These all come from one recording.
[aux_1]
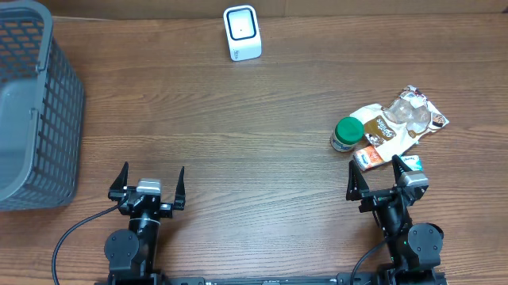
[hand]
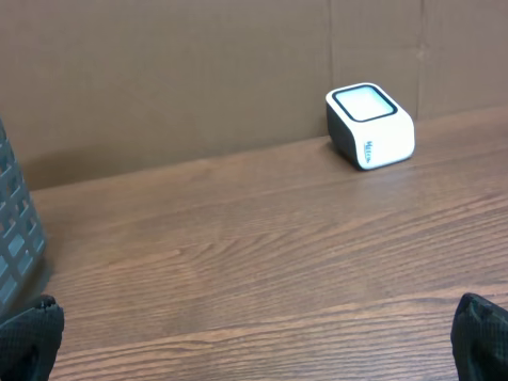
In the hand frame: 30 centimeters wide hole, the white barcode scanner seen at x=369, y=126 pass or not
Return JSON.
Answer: {"result": true}
